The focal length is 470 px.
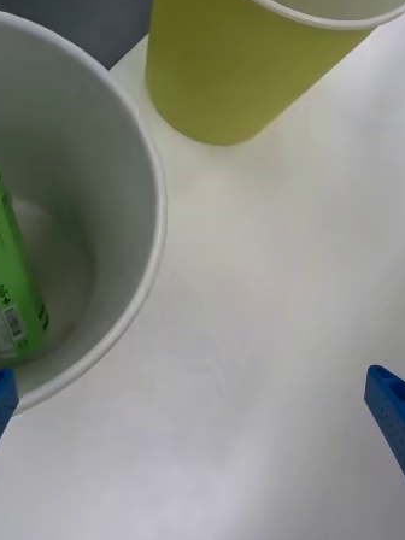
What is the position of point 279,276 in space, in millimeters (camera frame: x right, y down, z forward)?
(82, 7, 512)

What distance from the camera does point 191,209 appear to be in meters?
0.499

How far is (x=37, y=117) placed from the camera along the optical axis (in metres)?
0.315

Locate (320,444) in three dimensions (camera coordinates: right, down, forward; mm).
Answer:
(118, 175, 486)

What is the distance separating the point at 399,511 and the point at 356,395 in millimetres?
121

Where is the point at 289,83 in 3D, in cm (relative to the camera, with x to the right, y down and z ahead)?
(7.3, -15.6, 39.0)

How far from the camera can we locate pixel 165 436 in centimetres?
44.5

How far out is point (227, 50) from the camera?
347 mm

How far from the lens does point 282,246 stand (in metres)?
0.520

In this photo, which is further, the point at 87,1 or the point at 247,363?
the point at 87,1

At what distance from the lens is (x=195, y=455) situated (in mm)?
449

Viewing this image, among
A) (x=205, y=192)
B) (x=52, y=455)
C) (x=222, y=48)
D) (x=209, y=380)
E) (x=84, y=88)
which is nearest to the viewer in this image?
(x=84, y=88)

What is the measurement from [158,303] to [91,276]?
0.071 meters

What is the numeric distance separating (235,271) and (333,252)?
12.2 centimetres

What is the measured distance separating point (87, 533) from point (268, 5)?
0.431 meters

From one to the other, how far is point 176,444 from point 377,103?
1.575ft

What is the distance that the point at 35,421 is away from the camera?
416 mm

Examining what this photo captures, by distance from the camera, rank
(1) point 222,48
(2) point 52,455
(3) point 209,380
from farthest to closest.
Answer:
(3) point 209,380, (2) point 52,455, (1) point 222,48

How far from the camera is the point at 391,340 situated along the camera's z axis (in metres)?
0.535

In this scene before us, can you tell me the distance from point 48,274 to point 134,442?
17.4 centimetres

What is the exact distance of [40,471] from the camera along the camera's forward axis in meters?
0.409

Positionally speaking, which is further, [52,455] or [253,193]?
[253,193]

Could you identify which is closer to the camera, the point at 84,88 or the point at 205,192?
the point at 84,88
